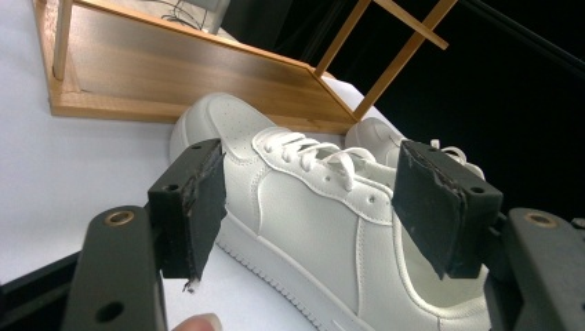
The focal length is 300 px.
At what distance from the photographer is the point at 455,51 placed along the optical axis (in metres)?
1.18

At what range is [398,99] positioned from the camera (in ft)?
4.38

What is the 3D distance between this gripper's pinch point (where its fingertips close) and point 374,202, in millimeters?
95

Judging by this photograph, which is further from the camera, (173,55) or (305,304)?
(173,55)

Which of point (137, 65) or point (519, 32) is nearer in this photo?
point (137, 65)

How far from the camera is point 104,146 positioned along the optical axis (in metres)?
0.23

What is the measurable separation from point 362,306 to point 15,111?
0.896ft

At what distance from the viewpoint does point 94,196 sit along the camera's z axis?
0.647 ft

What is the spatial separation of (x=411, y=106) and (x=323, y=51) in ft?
2.05

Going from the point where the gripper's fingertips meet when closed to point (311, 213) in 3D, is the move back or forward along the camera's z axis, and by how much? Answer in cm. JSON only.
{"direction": "forward", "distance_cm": 9.0}

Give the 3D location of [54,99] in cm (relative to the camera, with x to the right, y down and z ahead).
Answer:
(-18.1, -5.0, 22.6)

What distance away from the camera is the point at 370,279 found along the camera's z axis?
182mm

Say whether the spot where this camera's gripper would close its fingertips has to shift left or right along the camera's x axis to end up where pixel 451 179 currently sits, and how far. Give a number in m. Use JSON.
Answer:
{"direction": "right", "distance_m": 0.038}

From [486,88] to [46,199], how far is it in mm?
1325

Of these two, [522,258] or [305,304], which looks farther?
[305,304]

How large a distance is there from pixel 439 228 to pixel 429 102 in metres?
1.31

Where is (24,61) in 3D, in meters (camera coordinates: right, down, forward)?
(-0.224, -0.087, 0.248)

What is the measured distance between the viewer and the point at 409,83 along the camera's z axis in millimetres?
1300

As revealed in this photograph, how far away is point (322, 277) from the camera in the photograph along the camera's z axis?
0.638 feet

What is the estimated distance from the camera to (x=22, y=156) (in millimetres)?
191

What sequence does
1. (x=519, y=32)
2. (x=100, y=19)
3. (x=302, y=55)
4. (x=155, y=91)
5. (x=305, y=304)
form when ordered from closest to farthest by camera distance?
(x=305, y=304)
(x=155, y=91)
(x=100, y=19)
(x=519, y=32)
(x=302, y=55)

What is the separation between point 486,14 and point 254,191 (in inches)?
52.08

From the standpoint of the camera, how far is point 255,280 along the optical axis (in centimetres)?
21.6

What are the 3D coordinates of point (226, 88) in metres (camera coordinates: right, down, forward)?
(-0.086, -0.100, 0.391)

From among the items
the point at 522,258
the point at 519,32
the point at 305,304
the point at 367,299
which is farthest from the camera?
the point at 519,32

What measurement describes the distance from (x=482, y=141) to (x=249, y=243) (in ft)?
3.94

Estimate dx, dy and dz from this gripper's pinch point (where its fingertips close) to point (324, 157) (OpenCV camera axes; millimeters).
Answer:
(19, -1, 110)
